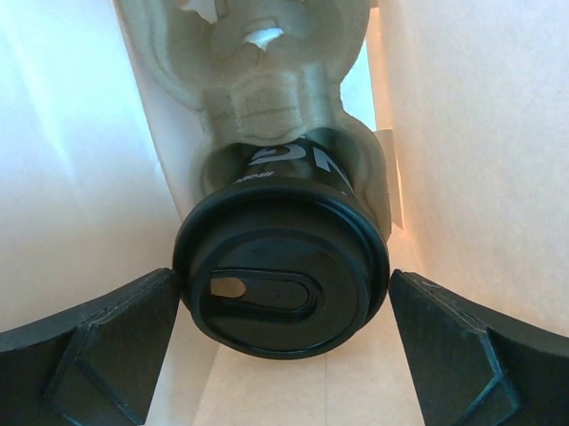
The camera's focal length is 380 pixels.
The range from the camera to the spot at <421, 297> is 113 millimeters.
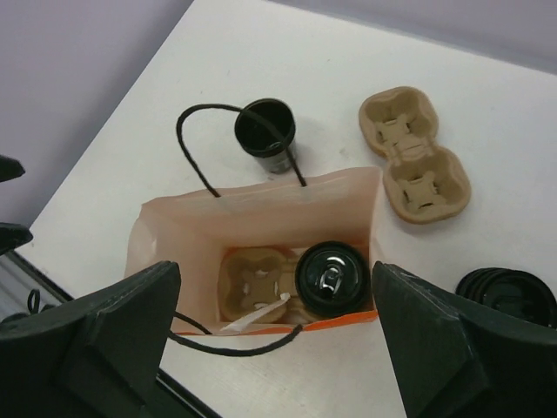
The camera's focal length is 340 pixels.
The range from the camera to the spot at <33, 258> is 644 millimeters.
